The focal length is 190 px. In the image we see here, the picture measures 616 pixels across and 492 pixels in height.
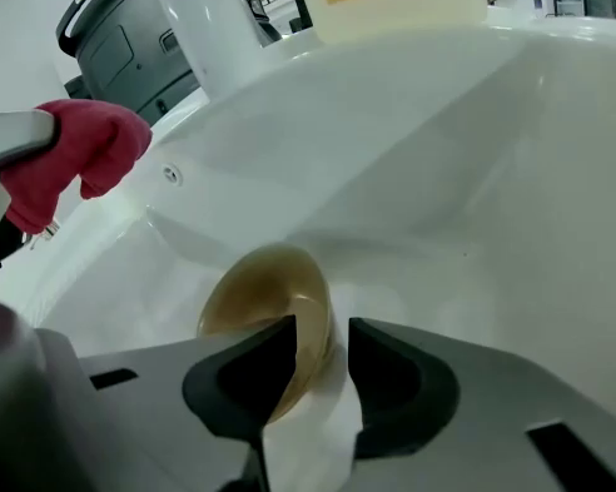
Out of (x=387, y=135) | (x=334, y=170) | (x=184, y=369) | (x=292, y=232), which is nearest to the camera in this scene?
(x=184, y=369)

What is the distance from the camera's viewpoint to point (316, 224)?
0.124 meters

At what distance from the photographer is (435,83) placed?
5.3 cm

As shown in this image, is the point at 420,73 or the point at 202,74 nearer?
the point at 420,73

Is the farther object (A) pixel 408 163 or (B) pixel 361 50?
(A) pixel 408 163

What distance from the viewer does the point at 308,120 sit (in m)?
0.085

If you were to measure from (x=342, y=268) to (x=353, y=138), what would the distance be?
8.2cm

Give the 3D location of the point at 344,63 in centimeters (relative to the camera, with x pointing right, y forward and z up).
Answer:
(1.5, 6.1, 8.1)

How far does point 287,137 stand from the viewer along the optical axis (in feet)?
0.311

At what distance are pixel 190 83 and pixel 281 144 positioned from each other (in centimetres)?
49.6

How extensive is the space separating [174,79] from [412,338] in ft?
2.083

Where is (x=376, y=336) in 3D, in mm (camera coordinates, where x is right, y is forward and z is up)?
(30, 80, -42)

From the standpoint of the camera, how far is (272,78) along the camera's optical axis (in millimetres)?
76

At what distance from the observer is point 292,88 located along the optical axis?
76mm

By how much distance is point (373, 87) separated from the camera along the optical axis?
2.53 inches

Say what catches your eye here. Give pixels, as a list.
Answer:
- cloth (73, 157)

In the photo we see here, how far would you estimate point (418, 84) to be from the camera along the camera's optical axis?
0.056 metres

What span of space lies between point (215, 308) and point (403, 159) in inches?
6.42
